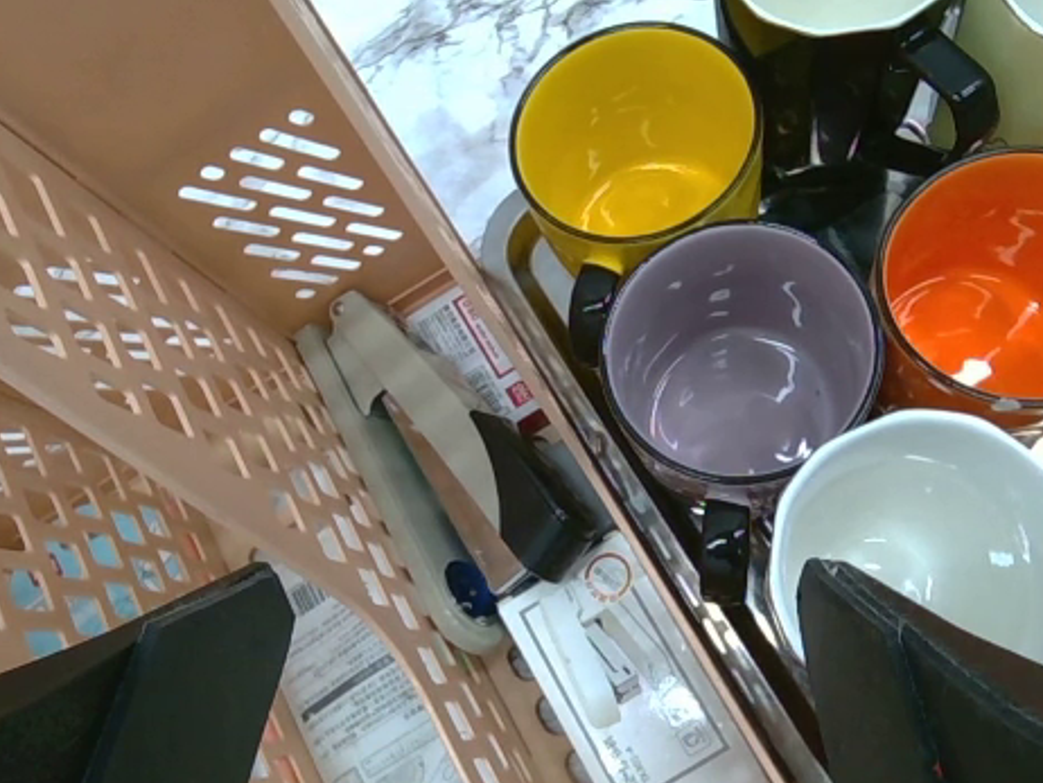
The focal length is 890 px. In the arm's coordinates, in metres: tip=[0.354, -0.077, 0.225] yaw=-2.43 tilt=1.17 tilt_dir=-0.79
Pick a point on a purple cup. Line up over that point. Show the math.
Purple cup: pixel (743, 335)
Spot straight below the gripper: (645, 658)
Gap right in the picture ≈ 0.042 m
Gap up in the picture ≈ 0.126 m
Picture right, in the arm's axes = (cos(yaw), sin(yaw)) = (cos(-2.43), sin(-2.43)) = (-0.757, -0.653)
Picture up, in the arm's axes = (-sin(yaw), cos(yaw)) = (0.653, -0.757)
Move = gap right × picture right + gap up × picture up = 0.042 × (-0.757, -0.653) + 0.126 × (0.653, -0.757) = (0.050, -0.123) m
New position = tip + move = (0.354, -0.077) + (0.050, -0.123) = (0.404, -0.200) m
Distance to move = √(0.050² + (-0.123)²) = 0.133 m
Lined up to begin with (within 0.02 m)? 0.133 ≥ 0.02, so no
